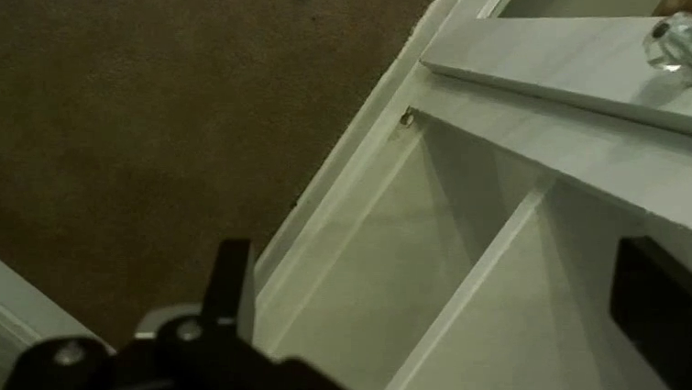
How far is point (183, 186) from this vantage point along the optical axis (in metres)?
0.848

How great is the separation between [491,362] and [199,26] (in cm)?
52.0

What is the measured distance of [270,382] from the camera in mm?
94

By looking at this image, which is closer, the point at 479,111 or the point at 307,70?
the point at 479,111

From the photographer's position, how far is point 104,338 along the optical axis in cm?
89.3

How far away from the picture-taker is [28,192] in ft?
2.678

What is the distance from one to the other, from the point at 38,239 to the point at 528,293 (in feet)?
2.060

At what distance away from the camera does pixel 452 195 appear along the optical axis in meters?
0.772

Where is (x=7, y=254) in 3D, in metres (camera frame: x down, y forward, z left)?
(0.076, 0.836, 0.429)

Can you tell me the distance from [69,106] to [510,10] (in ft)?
1.708

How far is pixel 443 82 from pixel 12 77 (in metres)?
0.501

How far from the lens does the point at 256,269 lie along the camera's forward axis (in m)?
0.858

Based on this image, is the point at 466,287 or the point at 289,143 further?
the point at 289,143

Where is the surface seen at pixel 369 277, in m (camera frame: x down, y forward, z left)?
(0.096, 0.788, -0.027)

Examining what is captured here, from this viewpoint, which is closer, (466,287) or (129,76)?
(466,287)

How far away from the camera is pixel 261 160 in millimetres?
854

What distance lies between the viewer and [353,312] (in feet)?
2.617

